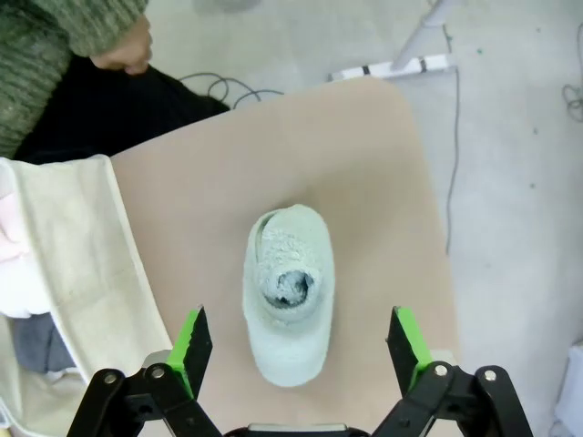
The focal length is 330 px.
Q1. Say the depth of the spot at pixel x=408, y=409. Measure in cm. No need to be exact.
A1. 8 centimeters.

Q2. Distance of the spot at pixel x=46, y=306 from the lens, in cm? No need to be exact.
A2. 29 centimeters.

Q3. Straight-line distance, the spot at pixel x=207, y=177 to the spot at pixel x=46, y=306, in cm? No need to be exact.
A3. 23 centimeters.

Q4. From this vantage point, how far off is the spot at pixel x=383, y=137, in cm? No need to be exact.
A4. 31 centimeters.

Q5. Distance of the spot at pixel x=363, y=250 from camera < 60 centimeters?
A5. Yes.

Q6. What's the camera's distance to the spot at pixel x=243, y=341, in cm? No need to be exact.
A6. 35 centimeters.

